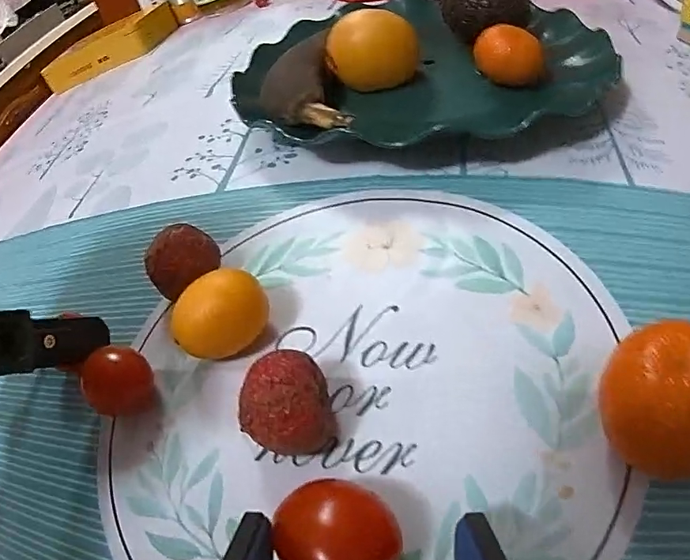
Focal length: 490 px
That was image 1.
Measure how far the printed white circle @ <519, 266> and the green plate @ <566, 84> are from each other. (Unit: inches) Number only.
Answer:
5.5
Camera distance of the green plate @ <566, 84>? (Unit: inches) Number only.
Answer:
9.4
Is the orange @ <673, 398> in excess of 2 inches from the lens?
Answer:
yes
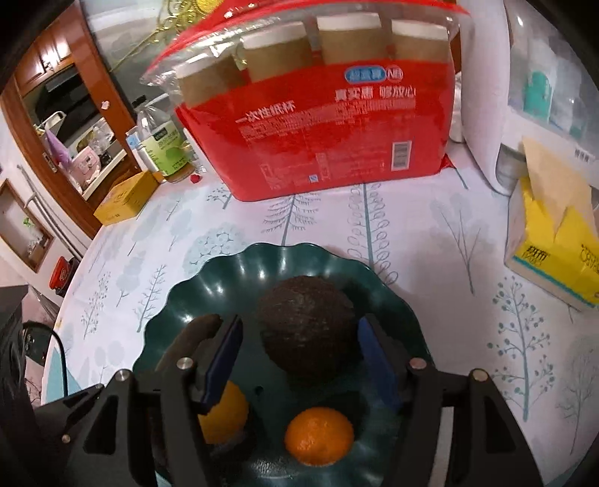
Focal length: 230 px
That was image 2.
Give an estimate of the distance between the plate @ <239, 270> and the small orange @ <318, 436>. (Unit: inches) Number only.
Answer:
5.8
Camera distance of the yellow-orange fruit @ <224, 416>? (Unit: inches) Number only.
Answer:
4.3
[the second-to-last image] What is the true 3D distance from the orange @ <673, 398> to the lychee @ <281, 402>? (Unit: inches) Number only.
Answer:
4.2
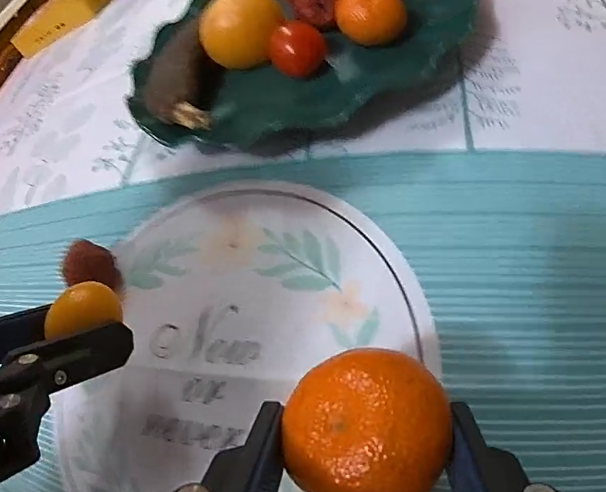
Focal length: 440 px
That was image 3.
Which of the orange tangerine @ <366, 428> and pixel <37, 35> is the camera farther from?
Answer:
pixel <37, 35>
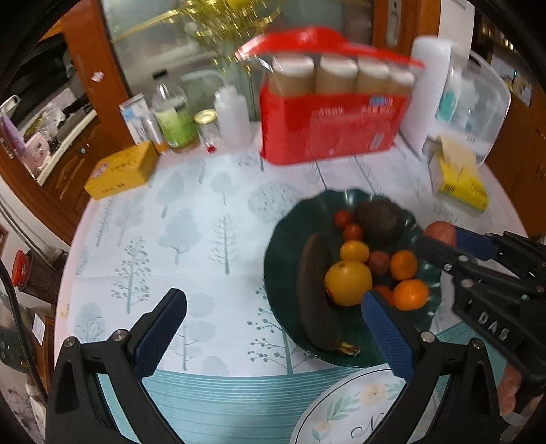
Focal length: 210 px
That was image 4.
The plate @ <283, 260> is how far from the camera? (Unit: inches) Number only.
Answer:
9.9
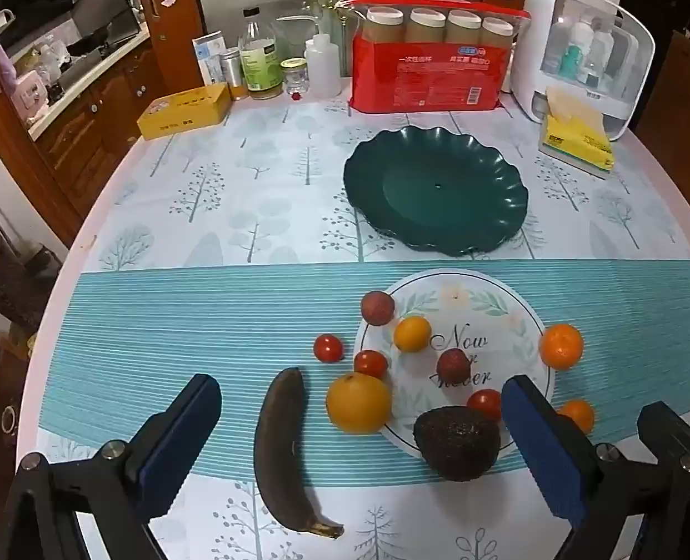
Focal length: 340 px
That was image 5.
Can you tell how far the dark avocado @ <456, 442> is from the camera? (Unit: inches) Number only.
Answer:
8.5
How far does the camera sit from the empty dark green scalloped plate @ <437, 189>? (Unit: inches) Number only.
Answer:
16.6
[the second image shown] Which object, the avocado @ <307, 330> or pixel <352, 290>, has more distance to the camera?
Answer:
pixel <352, 290>
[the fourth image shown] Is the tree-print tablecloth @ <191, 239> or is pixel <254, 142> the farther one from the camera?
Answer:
pixel <254, 142>
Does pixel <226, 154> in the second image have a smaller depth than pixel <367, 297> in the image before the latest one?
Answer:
no
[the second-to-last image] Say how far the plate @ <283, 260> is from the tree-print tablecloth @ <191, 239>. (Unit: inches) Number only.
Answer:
5.6
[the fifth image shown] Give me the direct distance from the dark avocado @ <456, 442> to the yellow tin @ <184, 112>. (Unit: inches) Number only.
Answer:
26.1
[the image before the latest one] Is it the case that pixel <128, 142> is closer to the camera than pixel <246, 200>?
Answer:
no
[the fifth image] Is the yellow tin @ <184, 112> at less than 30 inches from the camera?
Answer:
yes
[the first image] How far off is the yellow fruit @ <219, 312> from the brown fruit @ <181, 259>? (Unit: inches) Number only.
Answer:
1.6
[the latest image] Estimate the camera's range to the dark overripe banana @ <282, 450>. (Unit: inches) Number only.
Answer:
9.6
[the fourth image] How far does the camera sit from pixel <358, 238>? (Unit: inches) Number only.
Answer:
9.8
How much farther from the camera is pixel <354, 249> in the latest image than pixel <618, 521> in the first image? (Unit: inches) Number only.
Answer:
10.8
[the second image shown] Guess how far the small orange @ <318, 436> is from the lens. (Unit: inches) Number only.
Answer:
3.7
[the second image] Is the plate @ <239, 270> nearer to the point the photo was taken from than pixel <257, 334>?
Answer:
no
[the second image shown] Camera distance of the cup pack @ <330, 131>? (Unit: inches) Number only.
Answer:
7.4
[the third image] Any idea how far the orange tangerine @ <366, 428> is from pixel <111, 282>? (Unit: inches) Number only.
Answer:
6.7
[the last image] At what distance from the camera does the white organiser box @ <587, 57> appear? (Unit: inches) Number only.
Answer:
17.1
